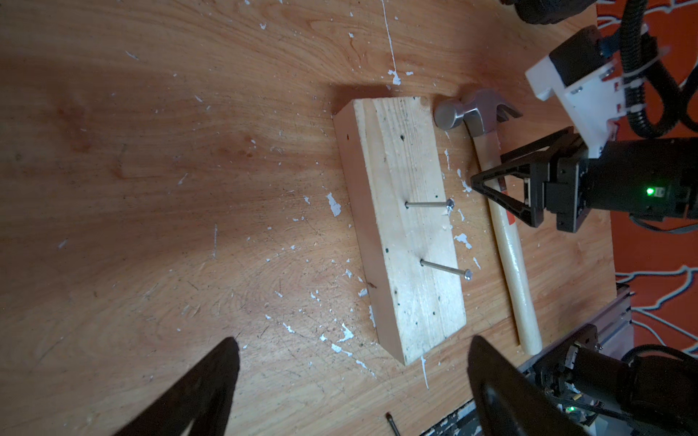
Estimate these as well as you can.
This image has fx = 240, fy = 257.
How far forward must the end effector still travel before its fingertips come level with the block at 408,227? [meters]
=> Approx. 0.11 meters.
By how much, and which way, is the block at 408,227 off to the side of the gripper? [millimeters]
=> 46 millimeters right.
